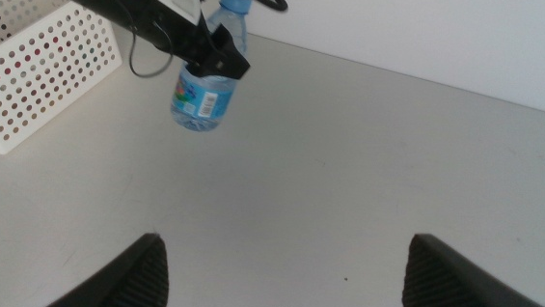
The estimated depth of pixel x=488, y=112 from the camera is 604 mm.
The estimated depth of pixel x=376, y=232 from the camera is 489 mm.
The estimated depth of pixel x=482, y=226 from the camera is 485 mm.
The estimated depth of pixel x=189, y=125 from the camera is 495 mm.
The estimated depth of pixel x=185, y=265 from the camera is 474 mm.
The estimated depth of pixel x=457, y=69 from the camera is 621 mm.
